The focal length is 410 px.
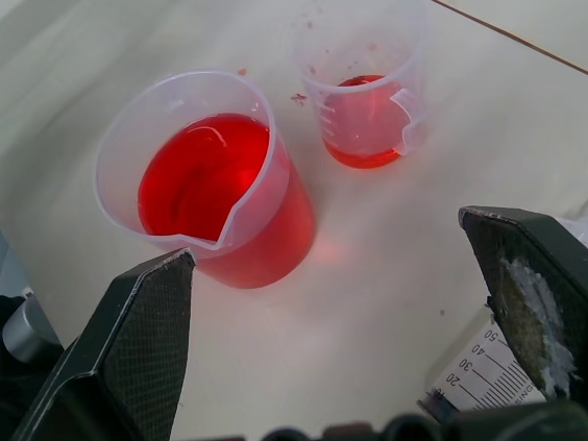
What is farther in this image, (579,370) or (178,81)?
(178,81)

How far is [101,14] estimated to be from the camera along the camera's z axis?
401 mm

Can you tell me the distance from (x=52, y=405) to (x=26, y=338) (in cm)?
36.5

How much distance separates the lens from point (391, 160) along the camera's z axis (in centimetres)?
26.4

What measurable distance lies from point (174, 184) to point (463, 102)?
19.3 centimetres

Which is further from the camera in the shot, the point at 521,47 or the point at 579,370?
the point at 521,47

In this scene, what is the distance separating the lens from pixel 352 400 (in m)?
0.215

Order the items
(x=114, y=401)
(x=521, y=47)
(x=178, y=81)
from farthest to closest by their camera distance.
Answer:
1. (x=521, y=47)
2. (x=178, y=81)
3. (x=114, y=401)

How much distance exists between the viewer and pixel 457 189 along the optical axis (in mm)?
251

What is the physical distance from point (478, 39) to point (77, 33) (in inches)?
14.11

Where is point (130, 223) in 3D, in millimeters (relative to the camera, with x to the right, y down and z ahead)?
(-75, 1, 188)

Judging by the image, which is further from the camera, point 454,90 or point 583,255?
point 454,90

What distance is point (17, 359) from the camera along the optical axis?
36.0 cm

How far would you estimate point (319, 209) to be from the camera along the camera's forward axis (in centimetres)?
26.5

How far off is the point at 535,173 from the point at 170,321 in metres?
0.238

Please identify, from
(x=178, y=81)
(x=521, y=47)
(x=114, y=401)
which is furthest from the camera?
(x=521, y=47)

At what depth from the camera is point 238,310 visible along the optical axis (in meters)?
0.249

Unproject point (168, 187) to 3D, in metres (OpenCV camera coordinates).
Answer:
(-0.070, -0.018, 0.228)

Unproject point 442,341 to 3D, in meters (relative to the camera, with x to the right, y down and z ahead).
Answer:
(0.079, 0.064, 0.218)

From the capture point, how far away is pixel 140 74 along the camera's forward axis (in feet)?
1.172

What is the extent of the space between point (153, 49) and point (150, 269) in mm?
342

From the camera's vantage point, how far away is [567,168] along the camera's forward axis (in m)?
0.242

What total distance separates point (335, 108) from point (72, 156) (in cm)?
23.0
